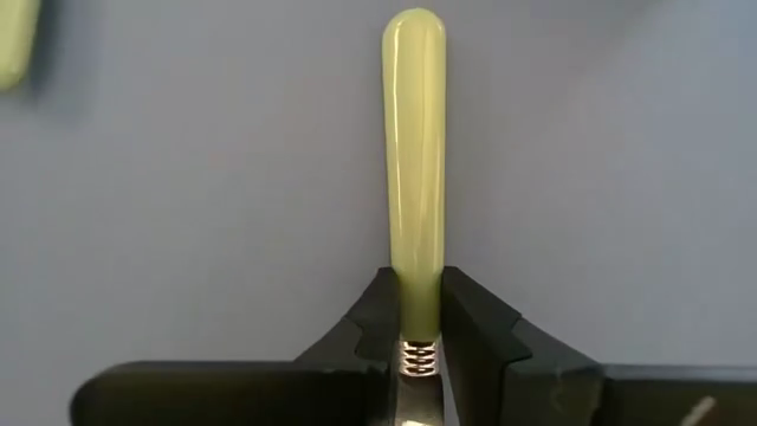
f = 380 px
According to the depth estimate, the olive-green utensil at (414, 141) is 0.099 m from the camera.
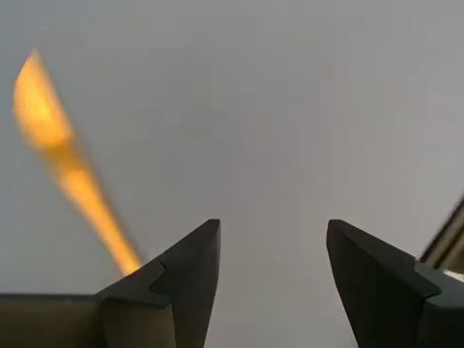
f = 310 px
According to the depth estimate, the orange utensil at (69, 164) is 0.133 m from the camera.
